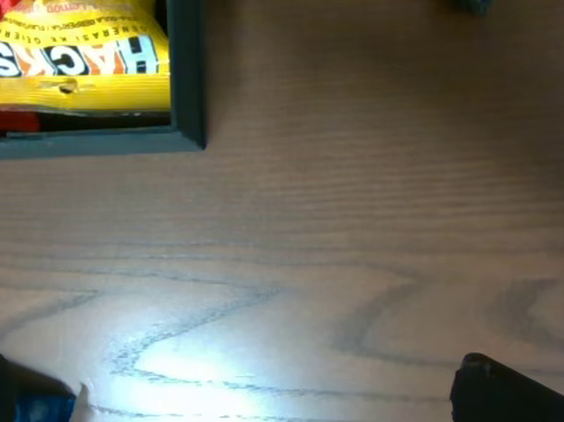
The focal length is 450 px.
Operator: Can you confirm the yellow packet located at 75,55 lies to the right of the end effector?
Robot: No
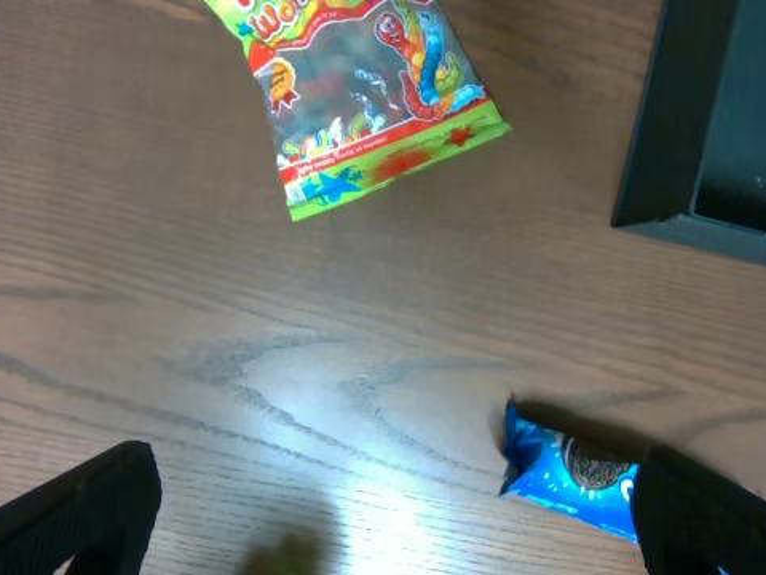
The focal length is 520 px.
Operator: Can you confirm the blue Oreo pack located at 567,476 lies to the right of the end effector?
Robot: Yes
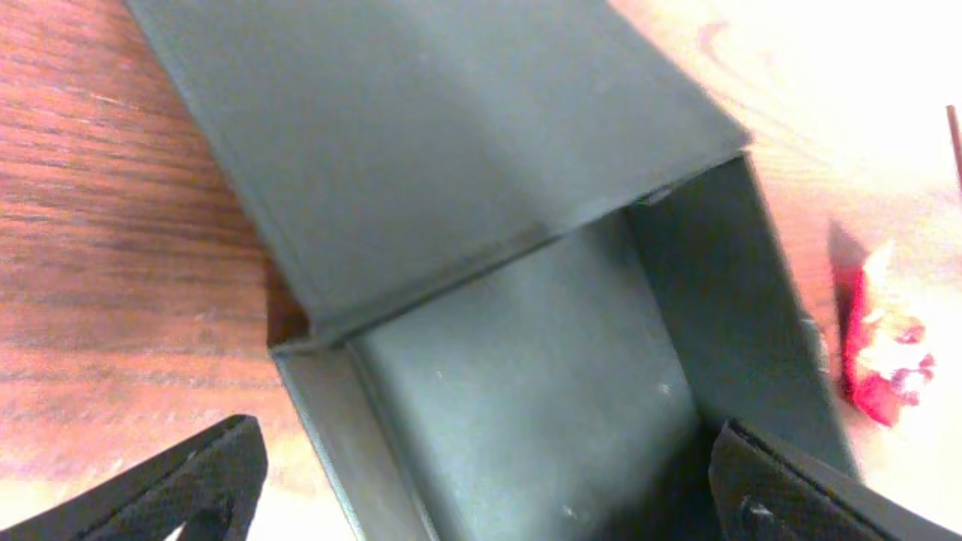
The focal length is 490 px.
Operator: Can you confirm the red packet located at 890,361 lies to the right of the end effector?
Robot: Yes
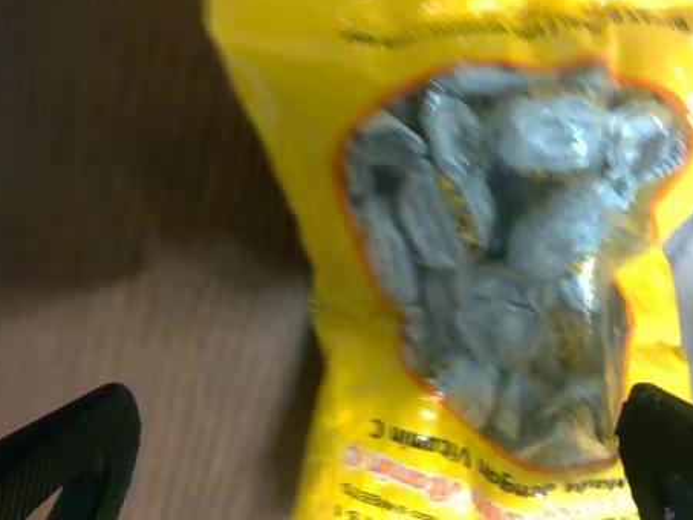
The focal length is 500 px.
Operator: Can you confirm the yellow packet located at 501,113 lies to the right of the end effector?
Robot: Yes
